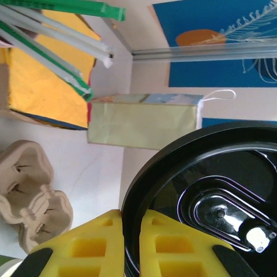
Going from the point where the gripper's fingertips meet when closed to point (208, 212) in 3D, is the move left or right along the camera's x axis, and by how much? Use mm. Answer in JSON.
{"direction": "right", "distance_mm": 33}

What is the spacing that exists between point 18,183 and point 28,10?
0.835ft

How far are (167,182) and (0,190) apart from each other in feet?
1.099

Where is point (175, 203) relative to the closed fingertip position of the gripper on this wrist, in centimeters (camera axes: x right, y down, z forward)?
(1.8, -0.7, 0.4)

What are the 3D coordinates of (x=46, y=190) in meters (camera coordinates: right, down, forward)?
(-0.155, 0.087, 0.375)

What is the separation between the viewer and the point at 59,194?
0.395m

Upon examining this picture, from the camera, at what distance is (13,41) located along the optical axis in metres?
0.218

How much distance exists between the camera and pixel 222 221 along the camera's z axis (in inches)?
4.00

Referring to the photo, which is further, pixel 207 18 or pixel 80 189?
pixel 207 18

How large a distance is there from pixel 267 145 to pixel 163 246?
4.8cm

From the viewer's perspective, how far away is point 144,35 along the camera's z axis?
757 millimetres

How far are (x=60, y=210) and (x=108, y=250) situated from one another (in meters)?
0.394

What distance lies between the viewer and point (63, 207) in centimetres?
41.3

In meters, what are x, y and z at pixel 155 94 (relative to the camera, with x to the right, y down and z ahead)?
(0.045, -0.112, 0.588)

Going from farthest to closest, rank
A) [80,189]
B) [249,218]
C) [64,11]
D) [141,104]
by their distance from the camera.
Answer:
[80,189] > [141,104] > [64,11] > [249,218]

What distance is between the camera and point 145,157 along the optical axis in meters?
0.870

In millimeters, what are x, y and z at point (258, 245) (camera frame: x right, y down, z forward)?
(54, 48, 104)

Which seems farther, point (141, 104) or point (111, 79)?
point (111, 79)

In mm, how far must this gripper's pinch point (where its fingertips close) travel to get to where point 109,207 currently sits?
683

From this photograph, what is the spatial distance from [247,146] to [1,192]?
0.359 m

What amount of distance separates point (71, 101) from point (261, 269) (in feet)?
1.260

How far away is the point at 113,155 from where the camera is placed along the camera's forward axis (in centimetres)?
74.9

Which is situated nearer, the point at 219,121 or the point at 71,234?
the point at 71,234

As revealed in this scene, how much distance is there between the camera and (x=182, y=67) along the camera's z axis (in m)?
0.857

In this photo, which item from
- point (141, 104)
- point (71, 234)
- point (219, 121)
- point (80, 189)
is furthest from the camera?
point (219, 121)

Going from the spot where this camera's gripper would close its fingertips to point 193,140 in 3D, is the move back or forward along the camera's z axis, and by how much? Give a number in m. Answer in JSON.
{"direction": "back", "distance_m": 0.017}

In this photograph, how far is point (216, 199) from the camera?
9.8 centimetres
